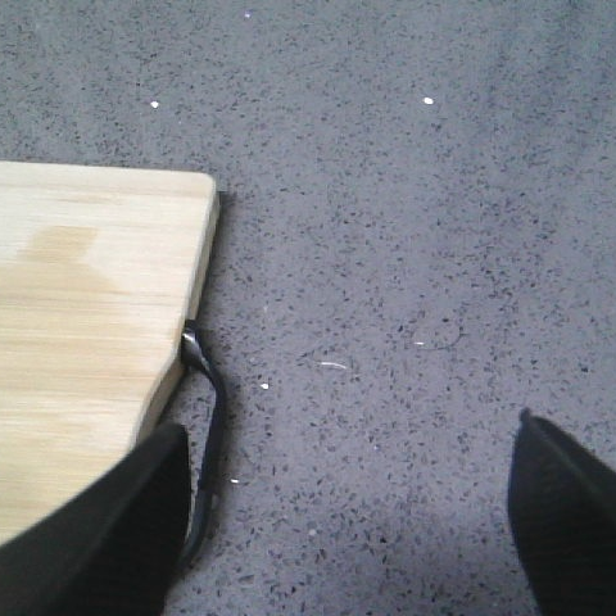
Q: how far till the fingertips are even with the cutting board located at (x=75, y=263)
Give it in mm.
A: About 151 millimetres along the axis.
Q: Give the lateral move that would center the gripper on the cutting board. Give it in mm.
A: Something like 116 millimetres to the left.
